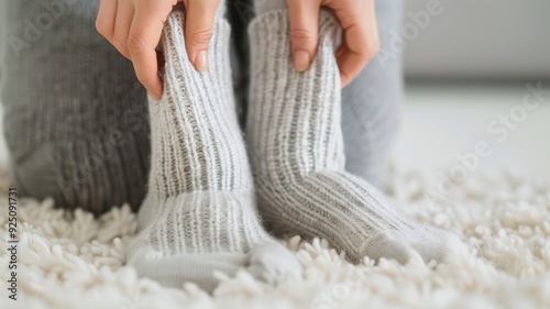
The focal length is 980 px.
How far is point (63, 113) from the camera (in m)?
0.93
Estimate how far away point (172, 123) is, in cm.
81.9
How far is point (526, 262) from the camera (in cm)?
72.8
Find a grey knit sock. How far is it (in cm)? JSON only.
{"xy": [200, 179], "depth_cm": 81.1}
